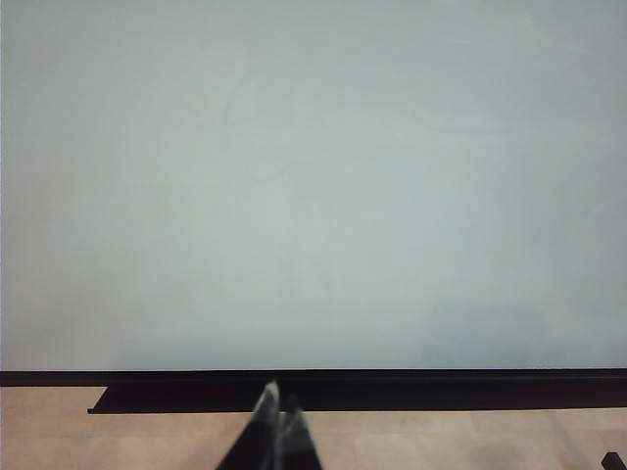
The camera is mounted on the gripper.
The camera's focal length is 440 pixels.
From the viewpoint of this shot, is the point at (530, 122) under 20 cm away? No
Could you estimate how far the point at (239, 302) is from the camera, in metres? The depth is 0.546 m.
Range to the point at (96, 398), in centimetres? It's about 54.1 cm away.
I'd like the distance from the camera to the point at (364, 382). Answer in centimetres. It's about 57.0 cm away.
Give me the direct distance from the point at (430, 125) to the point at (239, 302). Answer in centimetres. Somewhere around 30.2 cm.
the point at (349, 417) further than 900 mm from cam No
